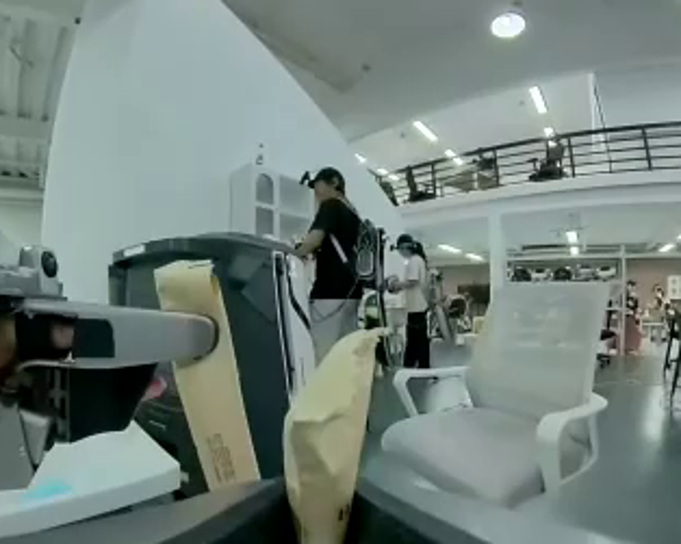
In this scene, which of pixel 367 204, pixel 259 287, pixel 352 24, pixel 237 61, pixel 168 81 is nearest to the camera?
pixel 259 287

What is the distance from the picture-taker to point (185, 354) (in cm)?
16.3

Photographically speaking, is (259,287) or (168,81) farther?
(168,81)

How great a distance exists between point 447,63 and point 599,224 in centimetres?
380.5

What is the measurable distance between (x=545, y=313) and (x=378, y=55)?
5.874 meters

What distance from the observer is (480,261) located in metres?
6.974

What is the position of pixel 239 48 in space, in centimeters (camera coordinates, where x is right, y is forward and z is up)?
(-89.1, 270.1, 208.5)

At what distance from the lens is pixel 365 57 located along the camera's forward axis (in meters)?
5.402

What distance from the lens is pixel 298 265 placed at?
1345 mm

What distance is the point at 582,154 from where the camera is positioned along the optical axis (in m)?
4.680

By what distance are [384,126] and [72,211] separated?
676.4 centimetres

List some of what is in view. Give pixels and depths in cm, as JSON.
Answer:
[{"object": "office chair", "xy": [532, 376], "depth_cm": 93.0}]

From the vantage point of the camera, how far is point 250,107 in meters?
2.703

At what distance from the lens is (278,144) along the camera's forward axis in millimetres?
2898

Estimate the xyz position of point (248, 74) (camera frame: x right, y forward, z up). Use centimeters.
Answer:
(-80.5, 273.4, 181.0)

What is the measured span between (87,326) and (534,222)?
6386 millimetres

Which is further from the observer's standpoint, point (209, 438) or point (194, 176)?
point (194, 176)

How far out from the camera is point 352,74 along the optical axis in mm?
5809
